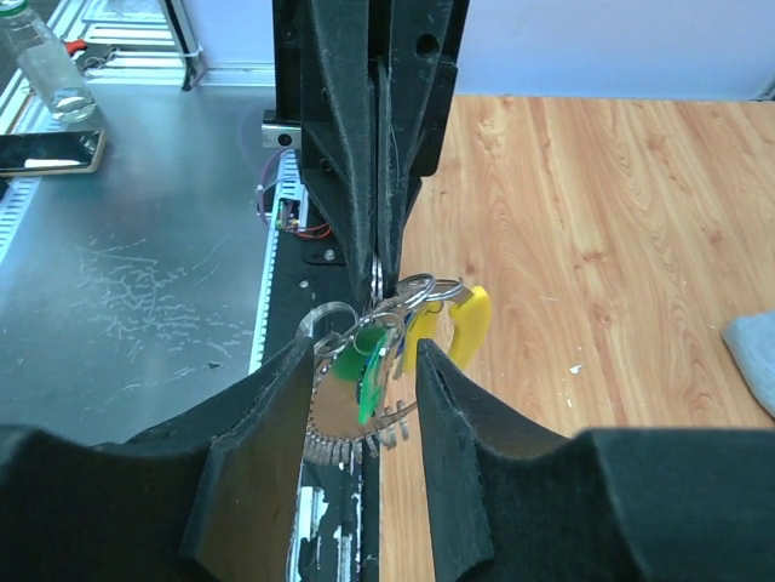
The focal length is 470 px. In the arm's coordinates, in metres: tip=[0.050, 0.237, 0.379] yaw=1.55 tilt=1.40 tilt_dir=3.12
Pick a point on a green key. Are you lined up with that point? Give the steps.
Green key: pixel (368, 398)
Where the gripper would land, going straight down: (363, 360)
Gap right in the picture ~ 0.002 m
Gap up in the picture ~ -0.008 m
Picture right, in the arm's axes = (cos(yaw), sin(yaw)) = (cos(1.55), sin(1.55)) = (0.021, 1.000)
Picture up, in the arm's axes = (-sin(yaw), cos(yaw)) = (-1.000, 0.021)
Move = gap right * picture right + gap up * picture up = 0.002 * (0.021, 1.000) + (-0.008) * (-1.000, 0.021) = (0.008, 0.002) m
New position = tip + move = (0.050, 0.237) + (0.008, 0.002) = (0.058, 0.239) m
Length of the move = sqrt(0.008**2 + 0.002**2) = 0.008 m
Lined up (within 0.02 m)? 0.008 < 0.02, so yes
